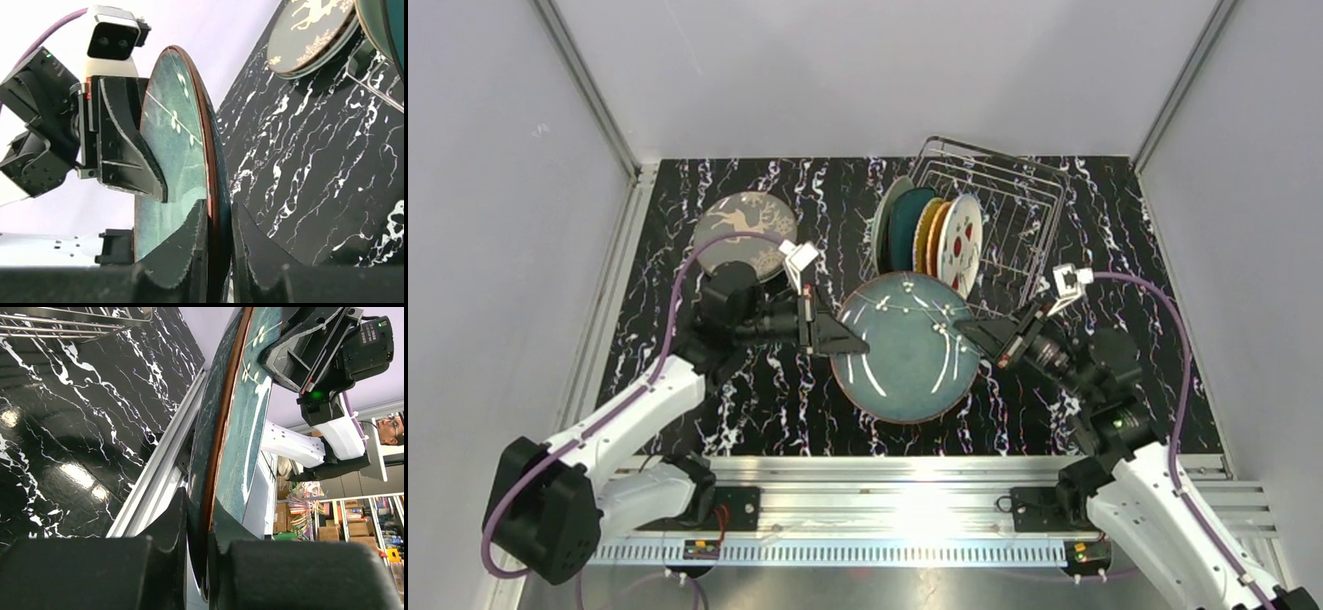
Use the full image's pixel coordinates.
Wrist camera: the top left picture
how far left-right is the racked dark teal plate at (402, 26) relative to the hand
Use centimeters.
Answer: Right by 15.2 centimeters.
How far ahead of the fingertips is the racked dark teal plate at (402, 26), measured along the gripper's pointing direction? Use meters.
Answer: 0.186 meters.
